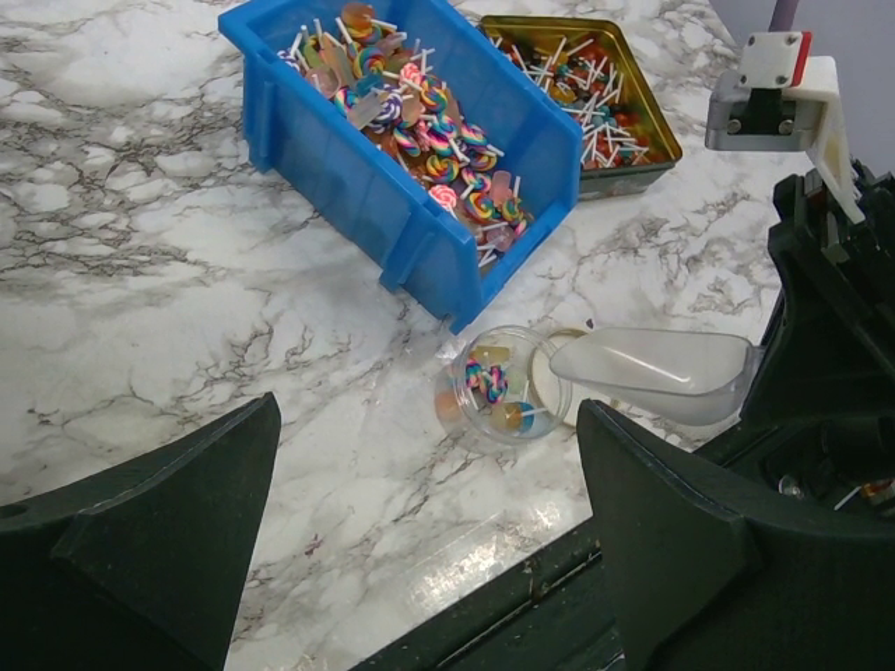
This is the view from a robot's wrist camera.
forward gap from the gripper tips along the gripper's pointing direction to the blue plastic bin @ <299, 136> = 258 mm.
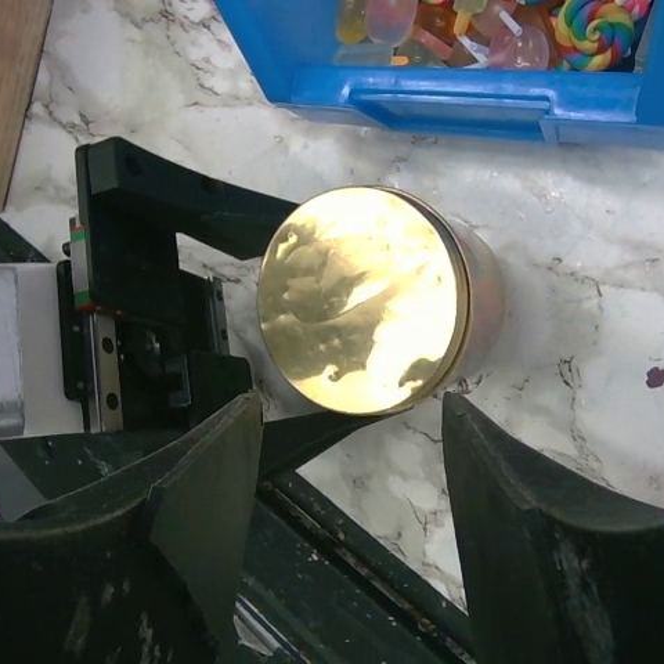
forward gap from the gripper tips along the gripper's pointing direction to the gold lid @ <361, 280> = 55 mm.
